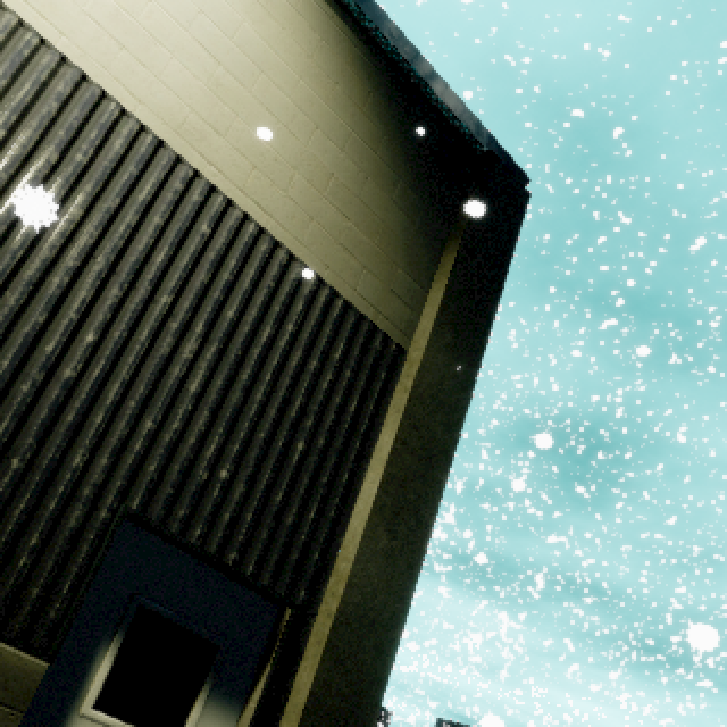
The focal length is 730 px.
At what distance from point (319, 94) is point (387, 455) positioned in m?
3.18

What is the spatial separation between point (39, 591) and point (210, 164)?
130 inches

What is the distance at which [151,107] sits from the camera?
17.2 feet

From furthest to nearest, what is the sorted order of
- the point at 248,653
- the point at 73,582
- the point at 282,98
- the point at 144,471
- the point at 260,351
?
1. the point at 282,98
2. the point at 260,351
3. the point at 248,653
4. the point at 144,471
5. the point at 73,582

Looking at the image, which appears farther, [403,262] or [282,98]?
[403,262]

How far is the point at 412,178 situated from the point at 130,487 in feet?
13.5

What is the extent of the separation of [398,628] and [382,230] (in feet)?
11.2

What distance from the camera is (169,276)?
5054 millimetres

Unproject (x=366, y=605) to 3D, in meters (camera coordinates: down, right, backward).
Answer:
(1.84, 0.00, -5.44)

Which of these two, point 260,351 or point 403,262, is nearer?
point 260,351

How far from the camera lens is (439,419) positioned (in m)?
6.42

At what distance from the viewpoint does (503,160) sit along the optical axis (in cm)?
796

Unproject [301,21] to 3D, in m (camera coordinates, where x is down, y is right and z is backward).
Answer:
(-2.95, -0.58, -6.50)

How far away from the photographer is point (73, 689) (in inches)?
163

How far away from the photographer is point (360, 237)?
21.2 feet

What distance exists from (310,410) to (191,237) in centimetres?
160

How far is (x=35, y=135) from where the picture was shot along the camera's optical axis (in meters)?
4.57

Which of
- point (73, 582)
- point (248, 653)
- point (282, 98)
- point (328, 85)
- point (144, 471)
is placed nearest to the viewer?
point (73, 582)

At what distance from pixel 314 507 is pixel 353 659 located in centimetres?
114

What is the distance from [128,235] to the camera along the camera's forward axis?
4.90 m

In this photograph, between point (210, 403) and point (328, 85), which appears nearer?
point (210, 403)

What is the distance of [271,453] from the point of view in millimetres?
5355

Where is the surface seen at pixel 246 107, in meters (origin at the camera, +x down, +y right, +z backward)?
(-2.03, -0.97, -5.87)
